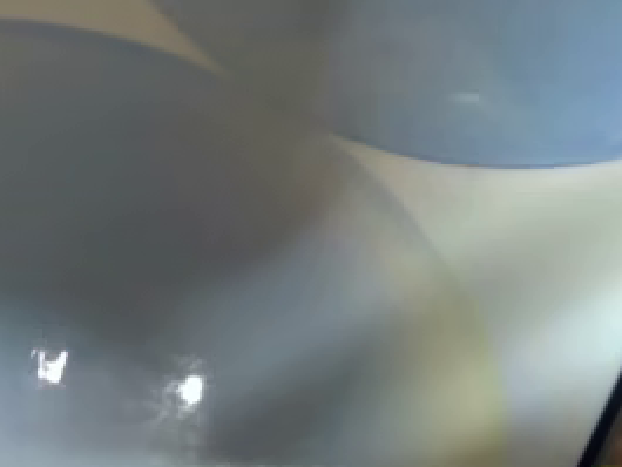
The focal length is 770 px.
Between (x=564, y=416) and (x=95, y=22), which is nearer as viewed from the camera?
(x=95, y=22)

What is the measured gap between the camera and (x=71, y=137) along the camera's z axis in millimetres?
65

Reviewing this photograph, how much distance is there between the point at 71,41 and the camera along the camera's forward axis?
0.203 ft

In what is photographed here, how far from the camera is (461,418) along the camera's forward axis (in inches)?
3.16

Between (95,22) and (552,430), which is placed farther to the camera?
(552,430)

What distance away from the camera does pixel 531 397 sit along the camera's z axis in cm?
8.1

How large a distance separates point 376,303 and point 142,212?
24 millimetres

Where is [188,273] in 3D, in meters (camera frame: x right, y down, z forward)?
(-0.011, 0.004, 0.070)

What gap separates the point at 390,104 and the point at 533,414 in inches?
1.44

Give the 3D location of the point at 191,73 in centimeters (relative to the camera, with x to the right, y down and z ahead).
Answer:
(-1.0, -1.3, 6.4)

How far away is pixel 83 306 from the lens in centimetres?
7.1

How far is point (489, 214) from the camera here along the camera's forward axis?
72 mm

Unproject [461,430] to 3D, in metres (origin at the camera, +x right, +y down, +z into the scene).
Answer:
(0.015, 0.020, 0.081)

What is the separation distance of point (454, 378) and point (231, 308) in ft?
0.077

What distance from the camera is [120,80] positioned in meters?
0.063

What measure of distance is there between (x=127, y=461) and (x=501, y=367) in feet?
0.129

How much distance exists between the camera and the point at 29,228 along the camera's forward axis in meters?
0.068

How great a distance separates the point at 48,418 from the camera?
7.5 cm

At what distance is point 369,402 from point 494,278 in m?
0.017
